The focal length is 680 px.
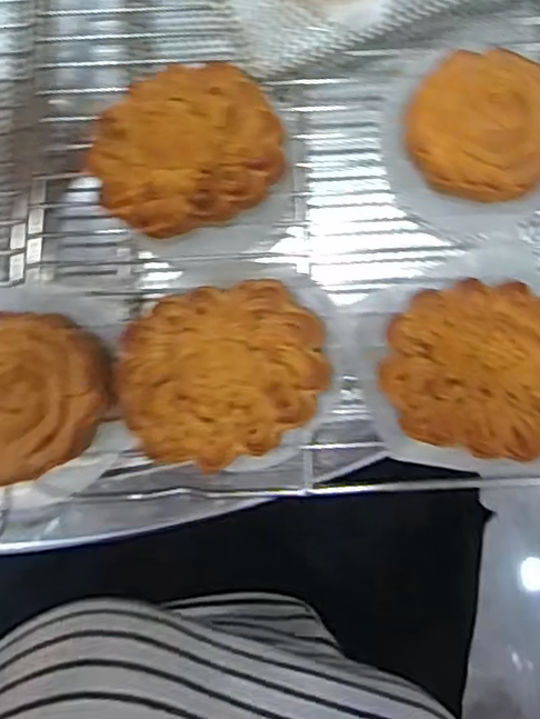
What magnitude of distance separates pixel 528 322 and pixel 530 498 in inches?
33.36

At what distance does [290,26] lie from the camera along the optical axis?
32.1 centimetres

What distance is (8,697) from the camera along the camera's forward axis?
0.942 feet

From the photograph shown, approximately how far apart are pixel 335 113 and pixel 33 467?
0.21 meters

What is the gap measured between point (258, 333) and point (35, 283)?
12.8 centimetres

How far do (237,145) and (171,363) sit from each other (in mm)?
97

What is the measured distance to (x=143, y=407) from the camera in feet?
1.00

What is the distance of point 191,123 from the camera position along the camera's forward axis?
0.29m

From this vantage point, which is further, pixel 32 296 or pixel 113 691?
pixel 32 296

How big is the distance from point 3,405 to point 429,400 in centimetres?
17.4

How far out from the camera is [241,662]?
1.066 feet

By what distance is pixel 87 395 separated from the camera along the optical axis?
31.4cm

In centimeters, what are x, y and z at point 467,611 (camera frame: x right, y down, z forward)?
(15.8, 18.4, 59.1)

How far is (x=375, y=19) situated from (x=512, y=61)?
7.8 cm

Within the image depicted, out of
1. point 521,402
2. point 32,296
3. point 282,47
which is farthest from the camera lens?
point 32,296

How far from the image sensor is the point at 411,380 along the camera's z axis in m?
0.29

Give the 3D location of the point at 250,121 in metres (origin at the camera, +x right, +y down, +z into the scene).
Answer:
(-0.010, -0.108, 0.294)

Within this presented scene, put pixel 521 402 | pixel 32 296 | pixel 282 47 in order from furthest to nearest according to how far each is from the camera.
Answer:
pixel 32 296 > pixel 282 47 > pixel 521 402

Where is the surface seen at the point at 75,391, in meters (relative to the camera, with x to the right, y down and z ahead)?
(-0.079, 0.008, 0.312)

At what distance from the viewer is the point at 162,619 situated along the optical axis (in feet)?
1.08

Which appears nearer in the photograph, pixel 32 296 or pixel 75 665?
pixel 75 665

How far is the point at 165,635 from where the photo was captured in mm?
320

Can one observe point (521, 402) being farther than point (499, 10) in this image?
No
